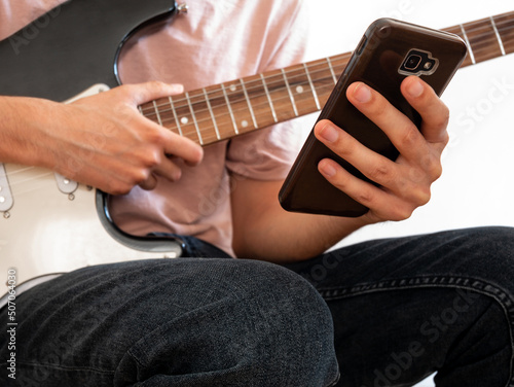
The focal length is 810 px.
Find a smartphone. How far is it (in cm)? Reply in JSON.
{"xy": [383, 76], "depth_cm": 50.8}
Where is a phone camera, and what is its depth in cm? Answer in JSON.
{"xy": [418, 63], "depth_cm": 50.8}
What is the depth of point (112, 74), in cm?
65.1
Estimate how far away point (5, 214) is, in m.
0.610
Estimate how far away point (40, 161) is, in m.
0.610
